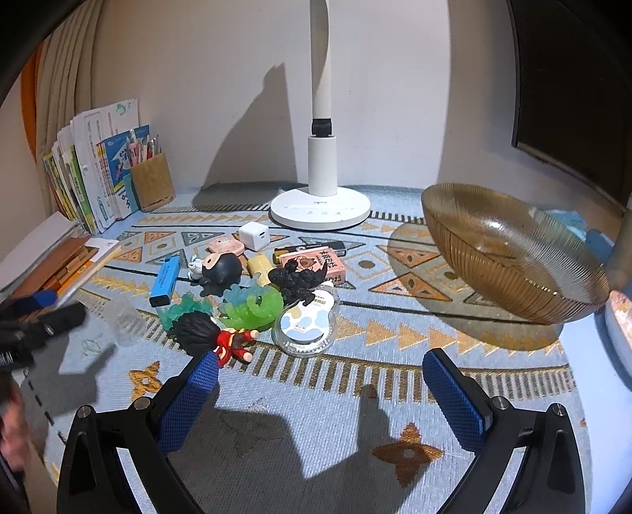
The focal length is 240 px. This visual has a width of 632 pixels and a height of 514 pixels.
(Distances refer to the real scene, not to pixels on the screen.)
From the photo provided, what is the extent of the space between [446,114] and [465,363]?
40.0 centimetres

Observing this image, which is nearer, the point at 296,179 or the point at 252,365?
the point at 252,365

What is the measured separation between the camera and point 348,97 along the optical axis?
13.13 inches

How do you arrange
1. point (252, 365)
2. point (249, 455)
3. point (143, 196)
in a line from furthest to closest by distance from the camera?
point (143, 196)
point (252, 365)
point (249, 455)

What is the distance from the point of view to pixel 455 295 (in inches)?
8.75

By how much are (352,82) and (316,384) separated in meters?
0.445

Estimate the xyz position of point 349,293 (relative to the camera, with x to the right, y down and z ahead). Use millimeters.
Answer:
(29, 13, 230)

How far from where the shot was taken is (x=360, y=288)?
0.235 meters

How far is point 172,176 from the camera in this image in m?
0.497

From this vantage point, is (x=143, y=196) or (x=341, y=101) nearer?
(x=341, y=101)

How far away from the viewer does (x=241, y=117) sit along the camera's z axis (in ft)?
1.281

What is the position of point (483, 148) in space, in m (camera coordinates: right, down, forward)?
(0.303, -0.243, 0.324)

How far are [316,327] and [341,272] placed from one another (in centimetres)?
7.1

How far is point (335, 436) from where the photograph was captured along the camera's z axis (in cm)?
12.8

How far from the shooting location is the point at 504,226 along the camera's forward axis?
0.958 feet

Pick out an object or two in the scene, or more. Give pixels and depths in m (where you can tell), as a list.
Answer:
- blue lighter (165,280): 0.231 m
- pen holder (152,182): 0.420 m
- clear plastic cup (125,318)
- clear oval case (306,327)
- pink box (316,264)
- amber ribbed glass bowl (508,261)

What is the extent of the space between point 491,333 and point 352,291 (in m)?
0.144

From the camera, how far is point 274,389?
155 millimetres
